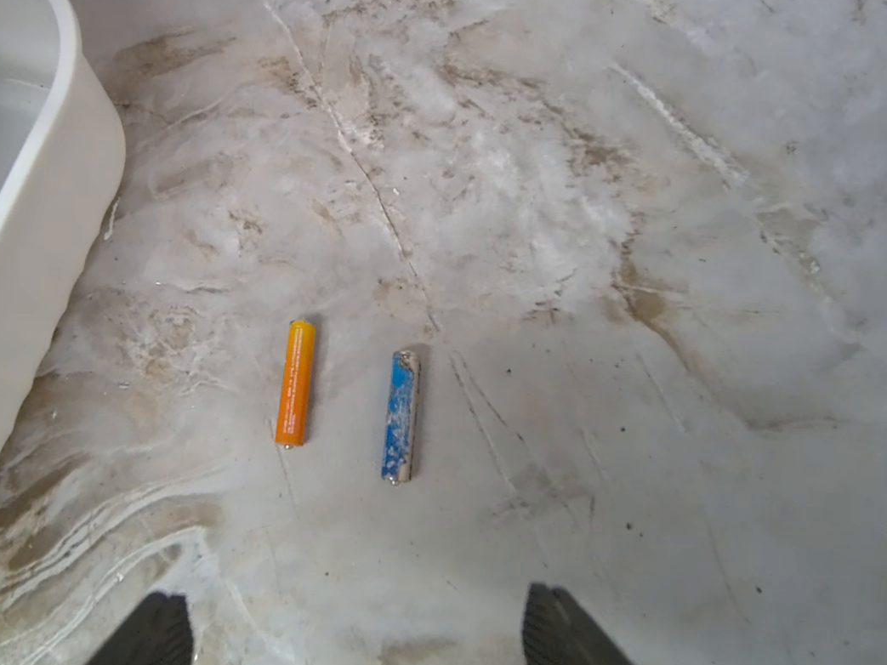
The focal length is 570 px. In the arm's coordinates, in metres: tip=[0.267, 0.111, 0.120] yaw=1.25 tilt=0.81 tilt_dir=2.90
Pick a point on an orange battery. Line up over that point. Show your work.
Orange battery: at (299, 344)
Where the gripper would land: (388, 564)
Error right in the image ≈ -0.032 m
Error up in the image ≈ 0.070 m
Image right, in the arm's axes = (cos(yaw), sin(yaw)) = (cos(1.25), sin(1.25)) = (0.315, 0.949)
Image up, in the arm's axes = (-sin(yaw), cos(yaw)) = (-0.949, 0.315)
Move = error right * image right + error up * image up = -0.032 * (0.315, 0.949) + 0.070 * (-0.949, 0.315) = (-0.077, -0.008) m
Goal = tip + move = (0.267, 0.111) + (-0.077, -0.008) = (0.190, 0.103) m
Length of the move = sqrt((-0.077)^2 + (-0.008)^2) = 0.077 m
Lined up to begin with (within 0.02 m)? 0.077 >= 0.02, so no
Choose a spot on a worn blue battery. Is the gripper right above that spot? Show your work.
Worn blue battery: at (407, 369)
Where the gripper would land: (388, 564)
Error right in the image ≈ 0.007 m
Error up in the image ≈ 0.060 m
Image right, in the arm's axes = (cos(yaw), sin(yaw)) = (cos(1.25), sin(1.25)) = (0.315, 0.949)
Image up, in the arm's axes = (-sin(yaw), cos(yaw)) = (-0.949, 0.315)
Move = error right * image right + error up * image up = 0.007 * (0.315, 0.949) + 0.060 * (-0.949, 0.315) = (-0.055, 0.026) m
Goal = tip + move = (0.267, 0.111) + (-0.055, 0.026) = (0.212, 0.137) m
Length of the move = sqrt((-0.055)^2 + 0.026^2) = 0.061 m
Lined up (within 0.02 m)? 0.061 >= 0.02, so no
